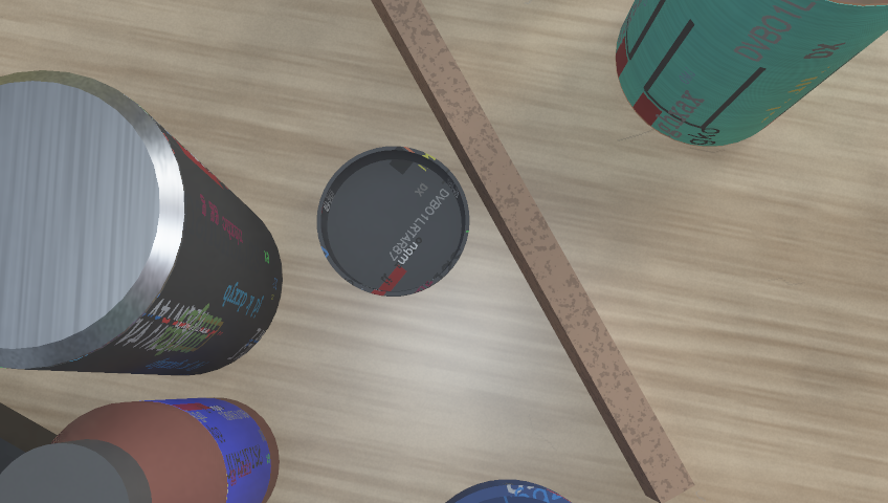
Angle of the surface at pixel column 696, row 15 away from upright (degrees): 0
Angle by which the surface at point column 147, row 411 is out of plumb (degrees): 22
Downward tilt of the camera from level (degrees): 81
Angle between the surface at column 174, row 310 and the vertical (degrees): 0
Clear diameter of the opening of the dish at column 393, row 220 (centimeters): 5
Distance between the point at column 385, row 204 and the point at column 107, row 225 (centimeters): 13
